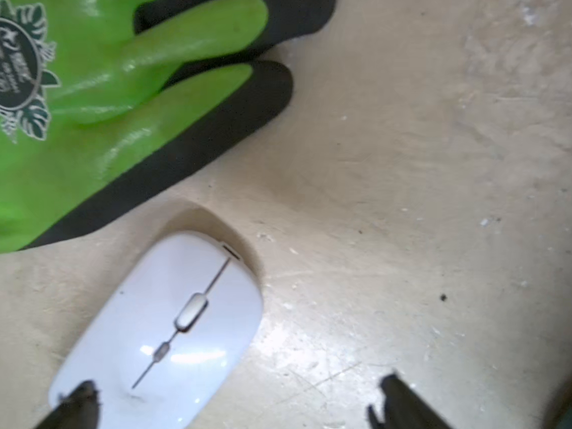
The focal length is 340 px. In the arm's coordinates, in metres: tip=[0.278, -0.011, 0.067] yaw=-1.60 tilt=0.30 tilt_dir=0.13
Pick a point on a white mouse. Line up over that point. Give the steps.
White mouse: at (163, 345)
Where the gripper would land: (250, 324)
Error right in the image ≈ -0.035 m
Error up in the image ≈ -0.006 m
Image right, in the arm's axes = (cos(yaw), sin(yaw)) = (cos(-1.60), sin(-1.60)) = (-0.029, -1.000)
Image up, in the arm's axes = (-sin(yaw), cos(yaw)) = (1.000, -0.029)
Move = error right × image right + error up × image up = -0.035 × (-0.029, -1.000) + (-0.006) × (1.000, -0.029) = (-0.005, 0.035) m
Goal = tip + move = (0.278, -0.011) + (-0.005, 0.035) = (0.273, 0.024) m
Length of the move = √((-0.005)² + 0.035²) = 0.035 m
Already lined up (within 0.02 m)? 0.035 ≥ 0.02, so no
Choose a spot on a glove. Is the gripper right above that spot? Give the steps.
Glove: at (62, 76)
Where the gripper would land: (250, 324)
Error right in the image ≈ -0.066 m
Error up in the image ≈ 0.089 m
Image right, in the arm's axes = (cos(yaw), sin(yaw)) = (cos(-1.60), sin(-1.60)) = (-0.029, -1.000)
Image up, in the arm's axes = (-sin(yaw), cos(yaw)) = (1.000, -0.029)
Move = error right × image right + error up × image up = -0.066 × (-0.029, -1.000) + 0.089 × (1.000, -0.029) = (0.091, 0.063) m
Goal = tip + move = (0.278, -0.011) + (0.091, 0.063) = (0.369, 0.052) m
Length of the move = √(0.091² + 0.063²) = 0.111 m
Lined up (within 0.02 m)? 0.111 ≥ 0.02, so no
